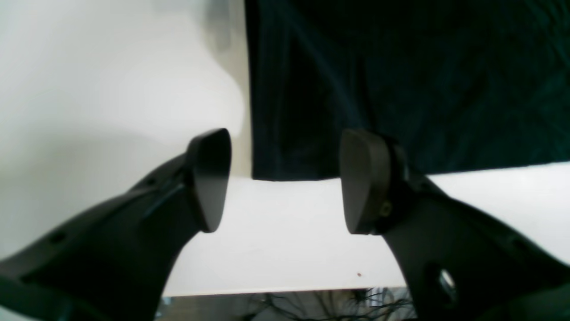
Depth estimate for the surface at (235, 174), please. In millimeters, please. A rough figure will do. Say it as you would aloud.
One hundred fifty-eight millimetres.
Say the depth of the surface at (533, 113). In millimeters, please. A rough figure will do. Say it as you would aloud.
One hundred seventy-one millimetres.
Estimate how far from the lens the surface at (21, 222) is. In millimeters, please. A rough figure will do. Say it as you would aloud.
One hundred fifty-three millimetres.
